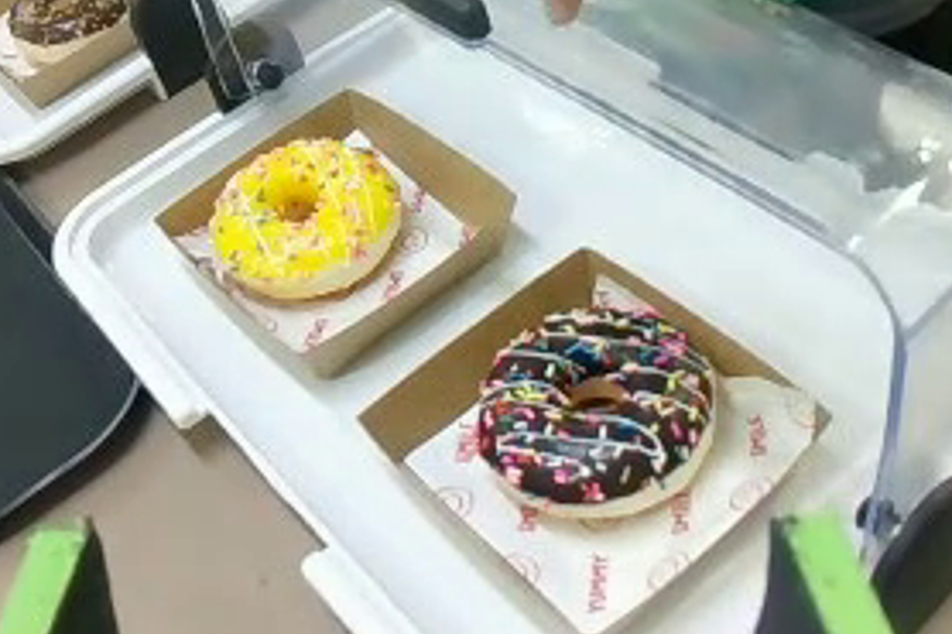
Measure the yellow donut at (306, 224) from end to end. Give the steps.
Real size ≈ 9.2 cm
Endpoints: (214, 221), (398, 221)
Size in pixels = 398 - 214 = 184 px
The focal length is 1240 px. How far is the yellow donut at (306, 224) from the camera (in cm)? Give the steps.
Depth = focal length × real size / size in pixels = 1240 × 9.2 / 184 = 62.0 cm
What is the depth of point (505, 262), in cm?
58.2
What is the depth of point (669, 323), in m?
0.508
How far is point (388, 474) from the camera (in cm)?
51.0
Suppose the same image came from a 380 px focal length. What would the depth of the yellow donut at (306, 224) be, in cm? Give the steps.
Depth = focal length × real size / size in pixels = 380 × 9.2 / 184 = 19.0 cm
